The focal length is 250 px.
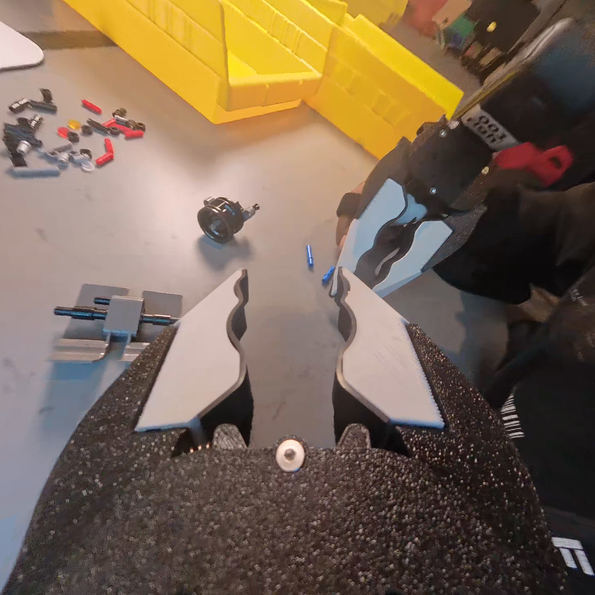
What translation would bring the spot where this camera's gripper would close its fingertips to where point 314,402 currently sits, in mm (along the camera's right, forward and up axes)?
(12, 19, -87)

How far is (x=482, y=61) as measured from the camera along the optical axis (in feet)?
9.760

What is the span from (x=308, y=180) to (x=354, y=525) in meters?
0.324

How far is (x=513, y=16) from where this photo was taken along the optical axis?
10.031ft

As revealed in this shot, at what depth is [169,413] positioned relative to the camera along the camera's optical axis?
64 millimetres

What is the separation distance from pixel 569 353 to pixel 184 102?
0.436 m

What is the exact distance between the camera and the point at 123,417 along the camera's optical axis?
6.3 cm

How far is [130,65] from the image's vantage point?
0.288 metres

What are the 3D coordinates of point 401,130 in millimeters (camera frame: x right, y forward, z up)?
(155, 373, 250)

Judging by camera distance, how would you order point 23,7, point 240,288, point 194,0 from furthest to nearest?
point 23,7 → point 194,0 → point 240,288

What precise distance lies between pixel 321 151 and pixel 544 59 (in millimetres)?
279

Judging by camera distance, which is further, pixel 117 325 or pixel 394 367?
pixel 117 325

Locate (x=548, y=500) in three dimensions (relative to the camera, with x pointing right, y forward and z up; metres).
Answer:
(0.172, 0.171, -0.139)

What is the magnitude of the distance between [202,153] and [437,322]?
30.2cm

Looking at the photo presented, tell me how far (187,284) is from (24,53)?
0.277 meters

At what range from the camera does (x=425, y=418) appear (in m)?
0.063

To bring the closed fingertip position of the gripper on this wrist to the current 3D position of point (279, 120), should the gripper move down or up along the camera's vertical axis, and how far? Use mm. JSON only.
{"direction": "up", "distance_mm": 239}

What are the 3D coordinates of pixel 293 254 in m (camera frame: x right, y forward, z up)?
(-0.003, 0.236, 0.041)

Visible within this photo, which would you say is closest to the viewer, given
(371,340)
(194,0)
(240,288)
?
(371,340)

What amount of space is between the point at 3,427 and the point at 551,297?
0.618 metres

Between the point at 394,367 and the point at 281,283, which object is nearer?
the point at 394,367

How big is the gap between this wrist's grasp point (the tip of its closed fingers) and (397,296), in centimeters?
15.2

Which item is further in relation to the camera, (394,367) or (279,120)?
(279,120)

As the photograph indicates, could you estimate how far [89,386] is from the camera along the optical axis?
0.131 m

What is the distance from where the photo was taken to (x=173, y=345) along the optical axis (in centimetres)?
8.4

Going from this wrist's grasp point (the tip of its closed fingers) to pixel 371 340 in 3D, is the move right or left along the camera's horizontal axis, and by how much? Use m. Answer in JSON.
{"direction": "right", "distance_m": 0.026}

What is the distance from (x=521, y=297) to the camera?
347mm
